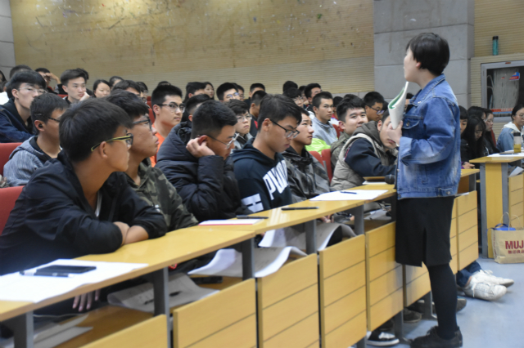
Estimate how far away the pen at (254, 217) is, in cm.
295.2
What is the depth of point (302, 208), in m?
3.193
